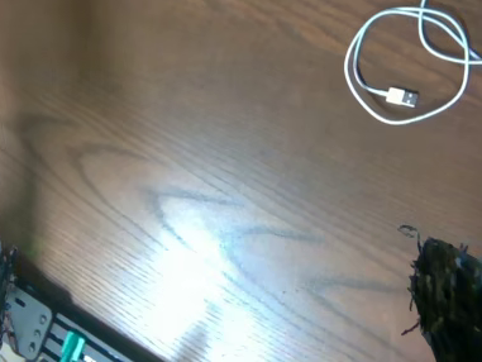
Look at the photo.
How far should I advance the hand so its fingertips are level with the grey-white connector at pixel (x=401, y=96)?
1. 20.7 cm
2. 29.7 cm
2. 29.7 cm
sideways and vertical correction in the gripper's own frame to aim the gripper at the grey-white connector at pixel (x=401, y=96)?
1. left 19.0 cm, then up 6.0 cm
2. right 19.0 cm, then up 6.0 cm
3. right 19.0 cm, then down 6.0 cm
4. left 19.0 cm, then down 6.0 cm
3. right 19.0 cm, then down 6.0 cm
